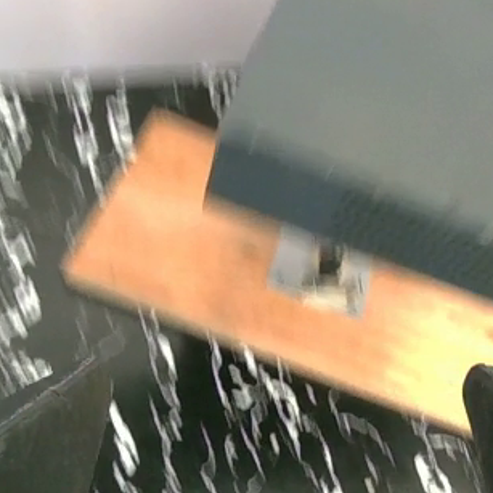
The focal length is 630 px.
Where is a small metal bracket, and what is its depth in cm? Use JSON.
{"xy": [326, 277], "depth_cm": 60.1}
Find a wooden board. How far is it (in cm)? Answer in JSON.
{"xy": [166, 252], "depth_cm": 58.6}
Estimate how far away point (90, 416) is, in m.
0.125
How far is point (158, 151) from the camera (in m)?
0.647
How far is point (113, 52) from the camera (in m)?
0.674
